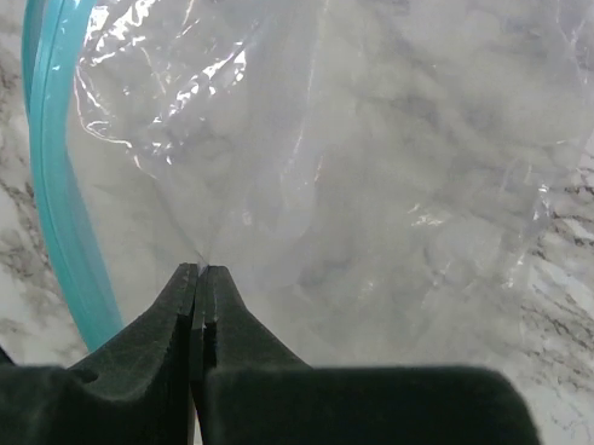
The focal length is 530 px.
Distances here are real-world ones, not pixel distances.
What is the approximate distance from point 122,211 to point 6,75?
0.522 feet

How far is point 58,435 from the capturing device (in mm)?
31

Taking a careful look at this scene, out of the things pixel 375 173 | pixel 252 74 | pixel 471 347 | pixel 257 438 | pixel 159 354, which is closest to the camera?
pixel 257 438

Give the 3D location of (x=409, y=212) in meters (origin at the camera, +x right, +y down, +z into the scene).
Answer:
(0.064, -0.006, 0.314)

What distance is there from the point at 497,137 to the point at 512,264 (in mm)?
71

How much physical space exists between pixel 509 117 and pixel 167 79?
218mm

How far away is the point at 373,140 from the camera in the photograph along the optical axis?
0.323m

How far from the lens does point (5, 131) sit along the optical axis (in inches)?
15.00

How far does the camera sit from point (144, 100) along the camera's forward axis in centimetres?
35.8

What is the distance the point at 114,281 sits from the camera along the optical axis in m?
0.346

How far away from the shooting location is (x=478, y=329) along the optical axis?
300mm

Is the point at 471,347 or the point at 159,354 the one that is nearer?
the point at 159,354

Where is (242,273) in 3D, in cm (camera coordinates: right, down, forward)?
(-3.5, 3.2, 33.0)

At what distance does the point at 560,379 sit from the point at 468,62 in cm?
18.0

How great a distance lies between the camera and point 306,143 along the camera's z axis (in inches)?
13.05

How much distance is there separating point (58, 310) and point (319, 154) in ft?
0.692

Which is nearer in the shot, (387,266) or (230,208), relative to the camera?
(387,266)

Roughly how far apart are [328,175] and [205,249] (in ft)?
0.301

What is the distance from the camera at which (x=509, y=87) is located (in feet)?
1.023

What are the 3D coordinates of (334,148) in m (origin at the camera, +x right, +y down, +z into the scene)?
(0.022, -0.046, 0.328)

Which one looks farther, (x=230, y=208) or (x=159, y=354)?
(x=230, y=208)

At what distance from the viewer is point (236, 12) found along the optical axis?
0.352 m

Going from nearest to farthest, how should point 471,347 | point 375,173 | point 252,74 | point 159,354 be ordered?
point 159,354
point 471,347
point 375,173
point 252,74
